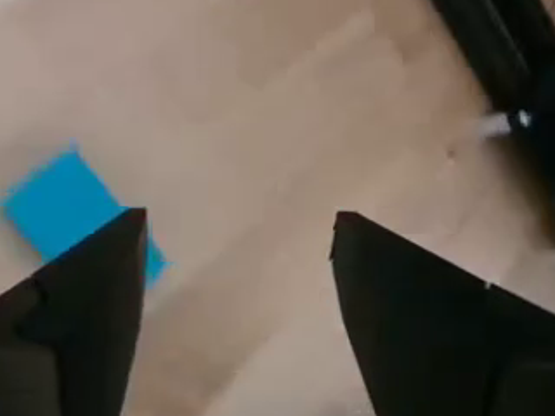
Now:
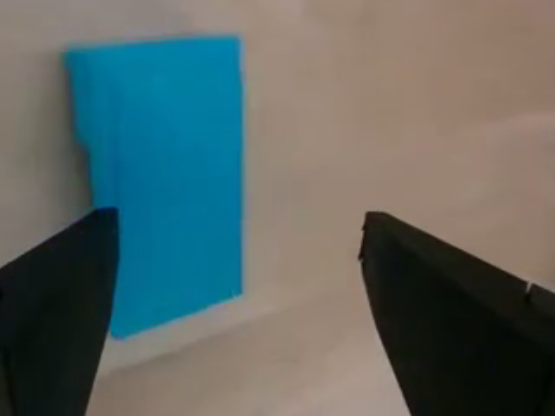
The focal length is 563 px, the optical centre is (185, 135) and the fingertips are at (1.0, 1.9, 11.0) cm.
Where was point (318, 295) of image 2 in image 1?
[243, 234]
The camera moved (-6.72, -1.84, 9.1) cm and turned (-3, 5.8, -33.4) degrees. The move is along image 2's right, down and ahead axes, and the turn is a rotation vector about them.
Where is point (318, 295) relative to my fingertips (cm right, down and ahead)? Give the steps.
Same point in image 1: (243, 234)
Lens distortion: small
With the camera's turn undone = (243, 234) rotated by (3, -5.8, 33.4) degrees = (134, 205)
Parallax in x = 134 - 318 = -184 px
Pixels from centre = 134 - 185 = -51 px
Depth = (focal length * move right - pixels from centre * move ahead) / parallax = (563 * (-6.72) - (-51) * 9.1) / (-184) = (-3783.36 - (-464.1)) / (-184) = -3319.26 / (-184) = 18.0 cm
Right of the camera = (x - centre x) * depth / focal length = (318 - 185) * 18.0 / 563 = 4.3 cm
Down from the camera = (y - centre y) * depth / focal length = (295 - 135) * 18.0 / 563 = 5.1 cm
Offset = (right, down, depth) - fingertips = (4.3, 5.1, 18.0) - (1.0, 1.9, 11.0) = (3.3, 3.2, 7.0) cm
Between the fingers? no
